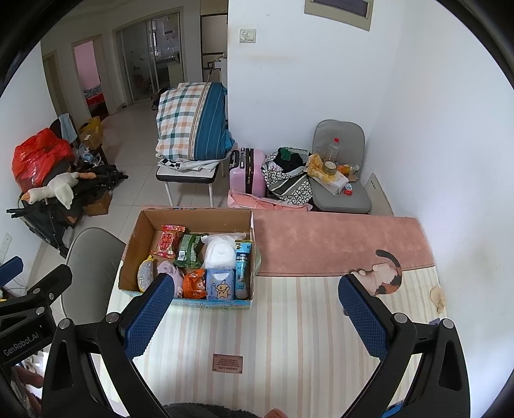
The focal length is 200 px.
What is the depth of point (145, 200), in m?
1.627
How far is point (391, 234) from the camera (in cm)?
64.9
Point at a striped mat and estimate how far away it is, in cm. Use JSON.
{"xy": [289, 338], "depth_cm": 43.9}
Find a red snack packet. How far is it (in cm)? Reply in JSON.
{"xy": [168, 241], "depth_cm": 54.5}
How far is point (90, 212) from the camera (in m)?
1.463
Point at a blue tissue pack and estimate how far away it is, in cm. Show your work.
Pixel: (220, 285)
Endpoints: (206, 285), (234, 285)
Size in pixels = 234 - 206 = 28 px
Physical size ≈ 7.1 cm
Distance = focal length * physical size / size in pixels = 200 * 7.1 / 28 = 50.7 cm
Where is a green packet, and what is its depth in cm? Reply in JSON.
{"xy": [190, 246], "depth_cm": 53.8}
